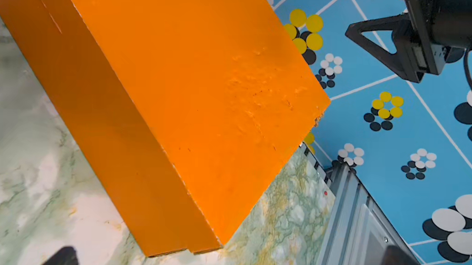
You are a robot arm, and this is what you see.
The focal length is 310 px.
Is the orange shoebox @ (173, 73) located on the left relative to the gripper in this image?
yes
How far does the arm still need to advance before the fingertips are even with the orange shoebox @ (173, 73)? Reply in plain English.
Counting only the direction the gripper points, the orange shoebox @ (173, 73) is ahead of the jaw tips by 177 mm.
